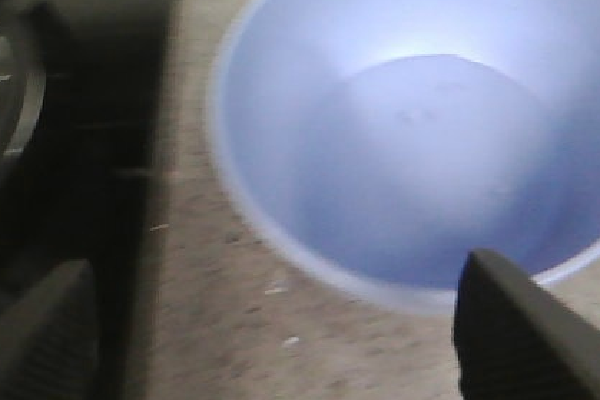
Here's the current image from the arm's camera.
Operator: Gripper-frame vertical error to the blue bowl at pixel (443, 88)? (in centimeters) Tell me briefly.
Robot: The gripper should go 2.6 cm down.
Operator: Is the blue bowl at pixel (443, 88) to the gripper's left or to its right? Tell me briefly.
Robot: Hmm, right.
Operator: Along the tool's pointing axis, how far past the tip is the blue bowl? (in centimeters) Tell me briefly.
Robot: 19.4 cm from the fingertips.
